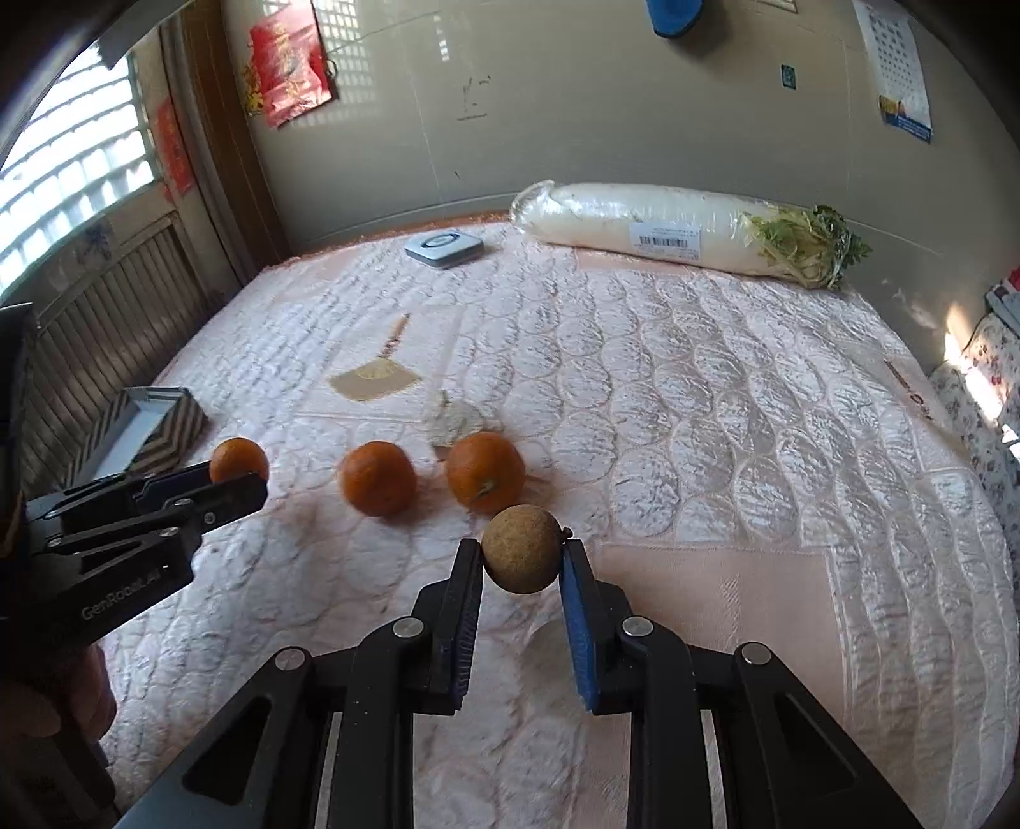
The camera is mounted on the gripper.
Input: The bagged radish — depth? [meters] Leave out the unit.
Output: 0.233
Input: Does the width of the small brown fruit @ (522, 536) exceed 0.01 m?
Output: Yes
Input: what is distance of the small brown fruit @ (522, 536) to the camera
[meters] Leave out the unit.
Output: 0.113
